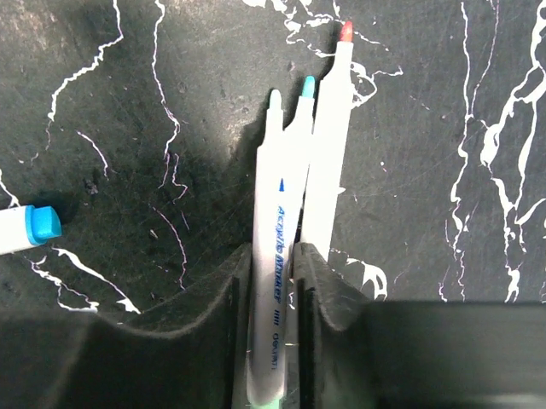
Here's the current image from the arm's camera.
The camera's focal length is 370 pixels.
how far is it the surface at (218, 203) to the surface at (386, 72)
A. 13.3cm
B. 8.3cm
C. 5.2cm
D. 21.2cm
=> B
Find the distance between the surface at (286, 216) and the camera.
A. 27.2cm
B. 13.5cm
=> B
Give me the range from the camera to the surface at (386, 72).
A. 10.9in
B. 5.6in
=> B
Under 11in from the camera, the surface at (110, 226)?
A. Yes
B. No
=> A
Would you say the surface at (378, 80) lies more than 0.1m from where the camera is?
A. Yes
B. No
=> A
